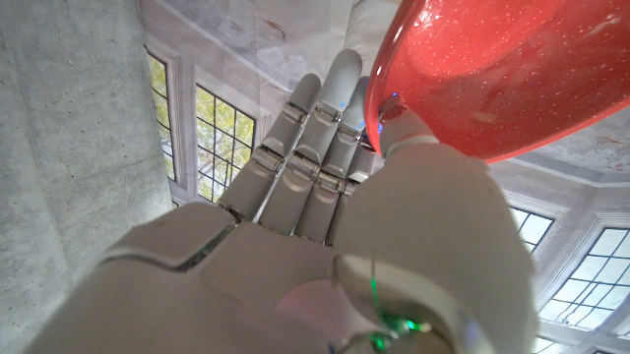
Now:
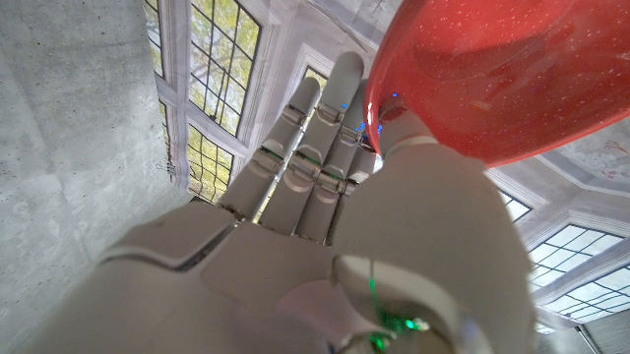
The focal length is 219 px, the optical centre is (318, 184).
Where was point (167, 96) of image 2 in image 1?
[179, 196]
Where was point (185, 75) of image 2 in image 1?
[194, 174]
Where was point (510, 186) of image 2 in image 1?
[521, 201]
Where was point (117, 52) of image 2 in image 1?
[136, 169]
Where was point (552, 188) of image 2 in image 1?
[565, 193]
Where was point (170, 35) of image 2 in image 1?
[180, 145]
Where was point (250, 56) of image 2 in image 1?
[249, 144]
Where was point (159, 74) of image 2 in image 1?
[172, 178]
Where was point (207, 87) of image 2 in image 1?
[213, 179]
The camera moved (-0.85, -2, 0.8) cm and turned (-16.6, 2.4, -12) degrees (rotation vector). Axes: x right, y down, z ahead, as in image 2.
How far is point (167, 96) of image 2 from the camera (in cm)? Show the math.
In image 1: (179, 196)
Lens distortion: small, but non-square pixels can throw off triangulation
Estimated depth: about 62.5 cm
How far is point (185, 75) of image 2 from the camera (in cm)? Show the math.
In image 1: (194, 174)
Lens distortion: small, but non-square pixels can throw off triangulation
Estimated depth: about 56.4 cm
